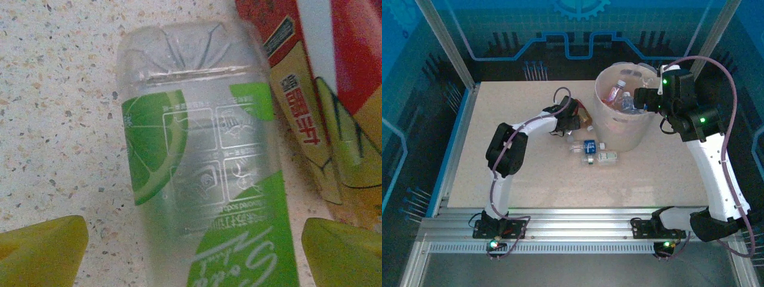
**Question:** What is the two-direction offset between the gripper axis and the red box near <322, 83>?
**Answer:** Move the gripper 4.8 cm to the right and 5.3 cm up.

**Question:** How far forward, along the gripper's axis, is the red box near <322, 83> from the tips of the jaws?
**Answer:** Around 2.2 cm forward.

